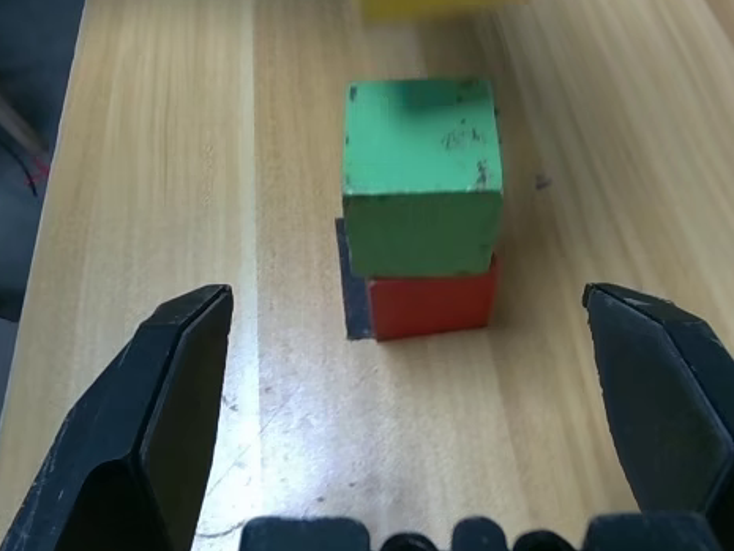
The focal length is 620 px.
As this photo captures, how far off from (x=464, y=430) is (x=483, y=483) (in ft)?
0.057

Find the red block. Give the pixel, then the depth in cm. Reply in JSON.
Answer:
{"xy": [436, 305], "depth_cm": 19.9}

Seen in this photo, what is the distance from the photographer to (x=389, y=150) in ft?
0.517

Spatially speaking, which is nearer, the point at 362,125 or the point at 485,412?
the point at 362,125

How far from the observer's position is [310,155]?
0.261m

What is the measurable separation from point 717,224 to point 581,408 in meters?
0.093

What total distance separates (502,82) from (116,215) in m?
0.175

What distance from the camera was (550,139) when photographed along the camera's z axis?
0.260 m

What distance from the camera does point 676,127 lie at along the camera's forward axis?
260mm

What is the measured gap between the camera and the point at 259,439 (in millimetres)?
199

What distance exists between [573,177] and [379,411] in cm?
12.3

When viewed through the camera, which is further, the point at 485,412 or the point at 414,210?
the point at 485,412

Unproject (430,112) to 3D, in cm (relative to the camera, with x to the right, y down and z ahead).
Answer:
(1.6, -4.3, 16.4)

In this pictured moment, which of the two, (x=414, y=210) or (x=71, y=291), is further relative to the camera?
(x=71, y=291)

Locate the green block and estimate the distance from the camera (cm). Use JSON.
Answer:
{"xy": [422, 188], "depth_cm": 15.1}

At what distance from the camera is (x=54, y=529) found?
6.8cm

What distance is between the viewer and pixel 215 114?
276 millimetres

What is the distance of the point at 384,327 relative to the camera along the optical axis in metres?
0.208

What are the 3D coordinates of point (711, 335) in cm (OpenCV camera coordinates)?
(5.2, 0.9, 9.5)
